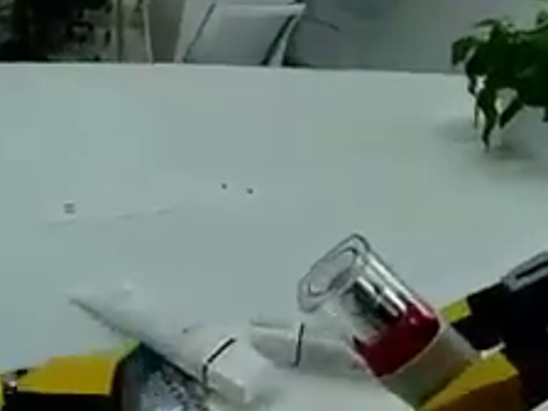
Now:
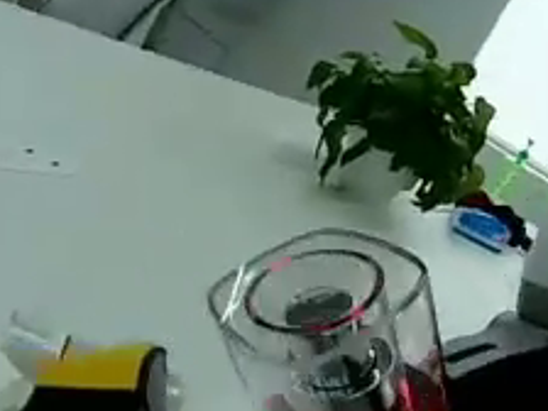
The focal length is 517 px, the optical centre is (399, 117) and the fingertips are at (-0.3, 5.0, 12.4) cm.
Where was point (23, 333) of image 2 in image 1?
[264, 330]
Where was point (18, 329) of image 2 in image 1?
[259, 327]
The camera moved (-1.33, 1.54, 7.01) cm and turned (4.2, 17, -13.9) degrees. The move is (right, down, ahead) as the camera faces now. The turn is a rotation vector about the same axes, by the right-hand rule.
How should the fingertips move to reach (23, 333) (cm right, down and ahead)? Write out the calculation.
Match in image 1: (264, 330)
Lens distortion: too large to triangulate
Depth by eye ≈ 23.2 cm
Right of the camera ≈ -23.0 cm
Down from the camera ≈ 13.2 cm
From the fingertips = (right, down, depth) - fingertips = (-23.0, 13.2, 23.2) - (-0.3, 5.0, 12.4) = (-22.7, 8.2, 10.8) cm
Would the fingertips close on that exact spot? no
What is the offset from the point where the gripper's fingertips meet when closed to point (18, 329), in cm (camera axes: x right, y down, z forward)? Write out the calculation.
Match in image 1: (259, 327)
Lens distortion: too large to triangulate
Depth by eye ≈ 23.2 cm
Right of the camera ≈ -23.3 cm
Down from the camera ≈ 12.9 cm
From the fingertips = (right, down, depth) - fingertips = (-23.3, 12.9, 23.2) - (-0.3, 5.0, 12.4) = (-23.0, 7.9, 10.8) cm
Would the fingertips close on that exact spot? no
